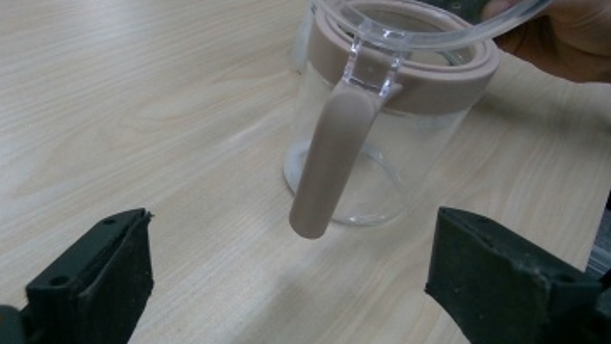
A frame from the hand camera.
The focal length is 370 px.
1. Must the jug go left or right to be in the horizontal centre of the picture?
Left
2. Is the tan handle too wide for the robot's fingers, which open to 0.03 metres?
No
3. Using the wrist camera's axes, express the position of the jug at (400, 58) relative to the tan handle at (353, 104) as left/right, up/down and forward/back distances.
Right: 0.014 metres, up: 0.014 metres and back: 0.005 metres
